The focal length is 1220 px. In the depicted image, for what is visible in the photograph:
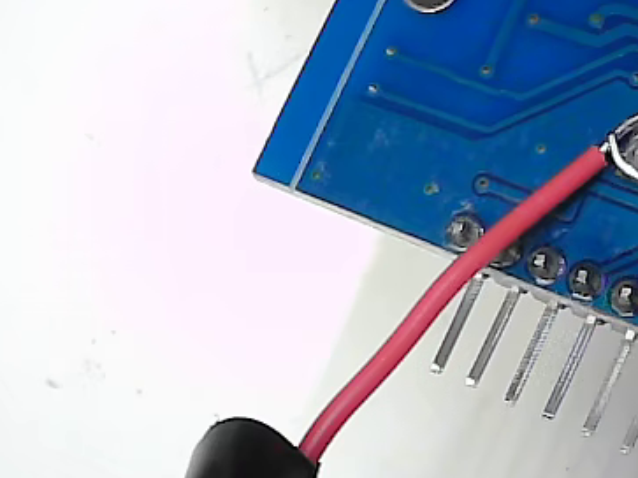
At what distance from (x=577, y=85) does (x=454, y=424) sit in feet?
0.29

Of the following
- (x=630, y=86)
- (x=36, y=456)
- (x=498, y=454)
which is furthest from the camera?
(x=36, y=456)

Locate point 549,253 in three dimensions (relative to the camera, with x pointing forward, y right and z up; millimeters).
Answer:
(133, 25, -2)

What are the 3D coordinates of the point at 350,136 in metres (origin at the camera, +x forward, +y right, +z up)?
(0.148, 0.004, 0.013)

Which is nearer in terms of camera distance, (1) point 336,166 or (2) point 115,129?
(1) point 336,166

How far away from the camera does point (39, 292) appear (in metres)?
0.25

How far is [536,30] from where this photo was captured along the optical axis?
143mm

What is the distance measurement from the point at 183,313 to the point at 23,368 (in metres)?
0.04

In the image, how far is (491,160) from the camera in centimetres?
14.1

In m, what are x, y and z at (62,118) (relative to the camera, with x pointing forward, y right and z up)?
(0.264, -0.057, 0.026)

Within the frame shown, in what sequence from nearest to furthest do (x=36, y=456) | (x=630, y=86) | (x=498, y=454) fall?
(x=630, y=86) < (x=498, y=454) < (x=36, y=456)

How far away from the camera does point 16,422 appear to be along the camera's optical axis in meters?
0.25

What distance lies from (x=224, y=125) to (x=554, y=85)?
0.12 m

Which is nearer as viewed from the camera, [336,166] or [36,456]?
[336,166]

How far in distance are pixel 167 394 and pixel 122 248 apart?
33 mm

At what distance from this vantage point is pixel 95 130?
25.9 centimetres

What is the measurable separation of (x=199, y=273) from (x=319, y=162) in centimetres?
9.5

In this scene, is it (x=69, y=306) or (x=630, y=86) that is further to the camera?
(x=69, y=306)

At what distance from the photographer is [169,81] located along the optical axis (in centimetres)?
25.5

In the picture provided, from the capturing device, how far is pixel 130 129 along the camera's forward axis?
25.6 cm

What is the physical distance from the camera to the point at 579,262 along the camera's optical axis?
0.13m

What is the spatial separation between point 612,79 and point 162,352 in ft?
0.41

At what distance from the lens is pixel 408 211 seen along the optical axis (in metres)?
0.14
